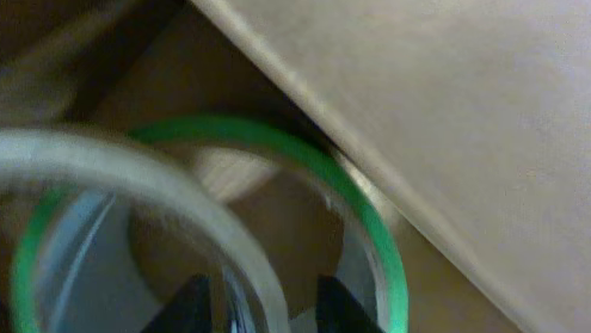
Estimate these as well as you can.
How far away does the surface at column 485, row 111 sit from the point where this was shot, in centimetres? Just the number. 13.2
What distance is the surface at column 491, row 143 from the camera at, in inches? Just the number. 5.3
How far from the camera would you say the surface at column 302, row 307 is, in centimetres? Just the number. 14.2
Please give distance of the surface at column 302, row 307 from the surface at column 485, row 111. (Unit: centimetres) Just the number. 9.2
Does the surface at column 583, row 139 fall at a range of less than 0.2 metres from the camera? yes
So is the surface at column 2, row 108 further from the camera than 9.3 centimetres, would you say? yes
